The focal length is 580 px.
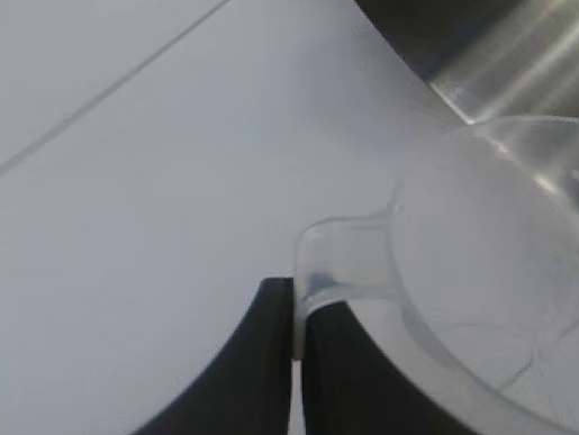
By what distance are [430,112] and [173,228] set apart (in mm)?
242

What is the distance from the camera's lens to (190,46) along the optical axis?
0.493 m

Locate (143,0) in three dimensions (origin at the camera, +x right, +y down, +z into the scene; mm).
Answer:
(-125, -187, 493)

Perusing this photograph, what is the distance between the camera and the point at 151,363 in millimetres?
461

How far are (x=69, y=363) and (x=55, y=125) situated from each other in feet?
0.617

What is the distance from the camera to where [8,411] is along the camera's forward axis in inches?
17.43

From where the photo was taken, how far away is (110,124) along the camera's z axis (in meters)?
0.481

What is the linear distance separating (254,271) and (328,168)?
0.107 metres

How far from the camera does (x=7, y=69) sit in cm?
47.6

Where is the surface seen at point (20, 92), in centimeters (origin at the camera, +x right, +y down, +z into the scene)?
(-21.8, -10.2, 47.5)

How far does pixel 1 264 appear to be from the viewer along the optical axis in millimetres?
455

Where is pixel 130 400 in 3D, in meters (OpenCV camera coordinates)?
(-0.120, 0.138, 0.456)

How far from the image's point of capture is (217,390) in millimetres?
80

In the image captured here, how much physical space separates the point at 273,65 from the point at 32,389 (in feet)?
1.040

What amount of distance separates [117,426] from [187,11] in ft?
1.113

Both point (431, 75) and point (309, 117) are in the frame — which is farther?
point (309, 117)

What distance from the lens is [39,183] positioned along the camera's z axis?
0.468 meters

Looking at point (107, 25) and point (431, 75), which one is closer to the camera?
point (431, 75)

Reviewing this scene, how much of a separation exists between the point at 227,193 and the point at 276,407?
0.412 metres

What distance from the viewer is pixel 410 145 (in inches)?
19.75
